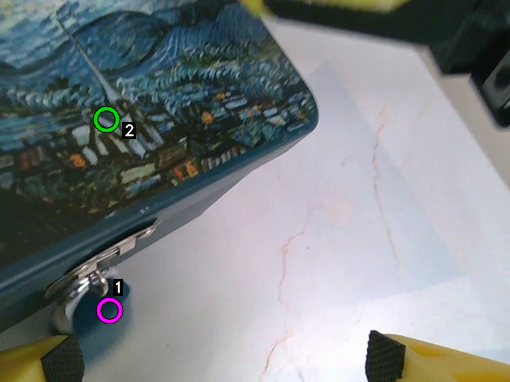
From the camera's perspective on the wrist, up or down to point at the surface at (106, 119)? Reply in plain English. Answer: I'd say up.
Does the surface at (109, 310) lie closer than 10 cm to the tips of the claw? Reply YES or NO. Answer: YES.
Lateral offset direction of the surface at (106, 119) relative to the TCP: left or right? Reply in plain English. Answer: Left, I think.
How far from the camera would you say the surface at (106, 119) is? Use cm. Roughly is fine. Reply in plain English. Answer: I'd estimate 7 cm.
